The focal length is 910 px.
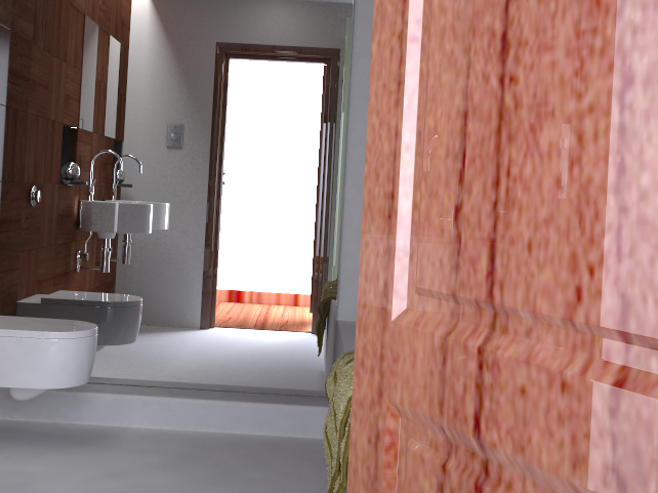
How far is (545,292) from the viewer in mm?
827

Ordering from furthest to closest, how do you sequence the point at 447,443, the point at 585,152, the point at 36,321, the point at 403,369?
the point at 36,321 → the point at 403,369 → the point at 447,443 → the point at 585,152

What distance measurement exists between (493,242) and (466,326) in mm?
97

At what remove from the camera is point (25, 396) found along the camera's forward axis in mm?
3314

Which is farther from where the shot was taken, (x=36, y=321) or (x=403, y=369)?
(x=36, y=321)

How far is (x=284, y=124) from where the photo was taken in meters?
3.78

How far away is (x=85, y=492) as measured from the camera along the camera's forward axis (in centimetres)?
287

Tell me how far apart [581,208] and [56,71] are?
131 inches

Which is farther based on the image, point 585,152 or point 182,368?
point 182,368

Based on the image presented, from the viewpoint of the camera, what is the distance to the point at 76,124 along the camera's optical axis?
12.3ft

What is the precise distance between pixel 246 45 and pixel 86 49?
674 mm

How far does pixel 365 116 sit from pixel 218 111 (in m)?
0.62

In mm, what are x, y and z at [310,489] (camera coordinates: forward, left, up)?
(3055, 64, -798)

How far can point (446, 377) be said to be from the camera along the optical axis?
956 mm

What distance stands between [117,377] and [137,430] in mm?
300

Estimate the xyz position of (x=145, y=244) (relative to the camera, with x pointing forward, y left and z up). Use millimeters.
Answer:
(3793, 772, 9)

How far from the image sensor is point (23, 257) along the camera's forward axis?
12.4ft

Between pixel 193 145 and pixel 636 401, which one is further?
pixel 193 145

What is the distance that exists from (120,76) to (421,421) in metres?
3.05

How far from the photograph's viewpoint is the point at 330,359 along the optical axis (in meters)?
3.84

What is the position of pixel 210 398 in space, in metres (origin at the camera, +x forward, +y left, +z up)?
(3.71, 0.48, -0.61)

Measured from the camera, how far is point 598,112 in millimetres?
769

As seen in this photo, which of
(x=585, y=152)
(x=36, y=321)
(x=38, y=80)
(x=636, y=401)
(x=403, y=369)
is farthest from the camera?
(x=38, y=80)
